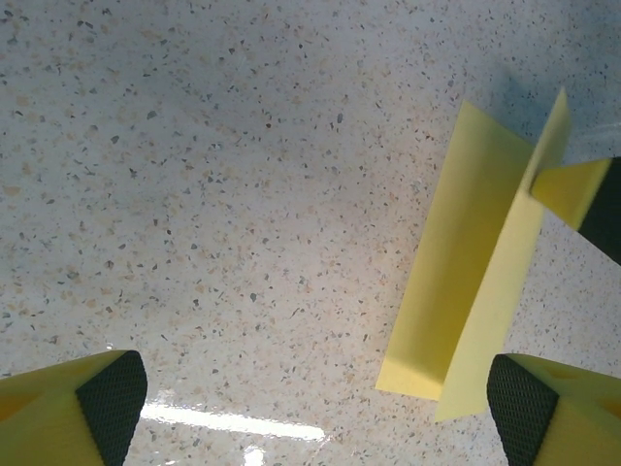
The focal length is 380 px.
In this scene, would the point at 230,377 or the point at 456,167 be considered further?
the point at 456,167

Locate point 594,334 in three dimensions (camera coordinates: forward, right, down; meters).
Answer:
(0.318, 0.241, 0.087)

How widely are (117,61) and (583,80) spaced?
0.329 m

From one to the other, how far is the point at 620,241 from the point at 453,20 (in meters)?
0.161

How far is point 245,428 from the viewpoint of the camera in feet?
0.628

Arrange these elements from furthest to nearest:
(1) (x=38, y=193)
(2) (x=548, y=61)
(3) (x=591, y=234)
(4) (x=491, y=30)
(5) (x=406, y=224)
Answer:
(2) (x=548, y=61)
(4) (x=491, y=30)
(5) (x=406, y=224)
(3) (x=591, y=234)
(1) (x=38, y=193)

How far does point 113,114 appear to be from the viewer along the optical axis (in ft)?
0.524

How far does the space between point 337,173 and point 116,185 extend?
108 mm

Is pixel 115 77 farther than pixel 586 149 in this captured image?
No

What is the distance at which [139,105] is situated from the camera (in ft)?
0.537

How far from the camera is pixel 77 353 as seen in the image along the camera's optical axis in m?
0.158

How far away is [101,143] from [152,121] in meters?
0.023

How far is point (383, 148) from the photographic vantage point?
0.218 m

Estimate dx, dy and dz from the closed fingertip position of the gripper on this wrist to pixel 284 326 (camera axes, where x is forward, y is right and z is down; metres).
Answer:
(0.105, -0.015, 0.015)

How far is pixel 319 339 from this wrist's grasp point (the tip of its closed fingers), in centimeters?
11.6

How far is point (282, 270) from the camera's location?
7.70 inches

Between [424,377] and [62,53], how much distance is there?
0.836 feet

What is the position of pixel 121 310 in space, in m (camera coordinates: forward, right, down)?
(0.165, -0.083, 0.034)

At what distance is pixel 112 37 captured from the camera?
0.518 ft

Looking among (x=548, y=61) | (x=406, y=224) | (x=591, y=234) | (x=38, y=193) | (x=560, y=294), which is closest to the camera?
(x=38, y=193)

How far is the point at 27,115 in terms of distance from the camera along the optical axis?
5.79 inches

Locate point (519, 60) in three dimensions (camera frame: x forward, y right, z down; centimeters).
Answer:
(26.2, 14.7, -12.0)

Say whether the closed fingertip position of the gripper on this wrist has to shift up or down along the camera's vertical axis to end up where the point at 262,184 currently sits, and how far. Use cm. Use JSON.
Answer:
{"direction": "up", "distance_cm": 5.8}

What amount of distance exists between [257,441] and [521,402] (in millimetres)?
154

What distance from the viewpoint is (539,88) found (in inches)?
10.71

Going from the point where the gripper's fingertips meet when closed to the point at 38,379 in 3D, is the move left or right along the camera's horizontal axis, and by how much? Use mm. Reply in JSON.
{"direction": "left", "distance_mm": 55}

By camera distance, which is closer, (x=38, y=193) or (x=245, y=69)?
(x=38, y=193)
